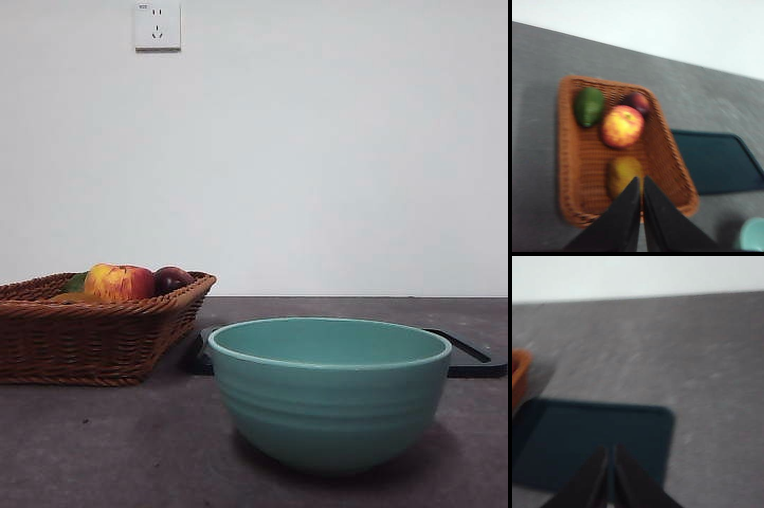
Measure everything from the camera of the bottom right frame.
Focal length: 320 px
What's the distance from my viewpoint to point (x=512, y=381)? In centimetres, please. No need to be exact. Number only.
51

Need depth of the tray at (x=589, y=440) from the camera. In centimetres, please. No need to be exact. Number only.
48

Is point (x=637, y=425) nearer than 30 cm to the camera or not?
No.

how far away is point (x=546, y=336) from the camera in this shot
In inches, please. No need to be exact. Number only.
28

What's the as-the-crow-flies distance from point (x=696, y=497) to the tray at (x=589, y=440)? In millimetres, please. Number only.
173

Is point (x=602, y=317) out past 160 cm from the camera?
No.

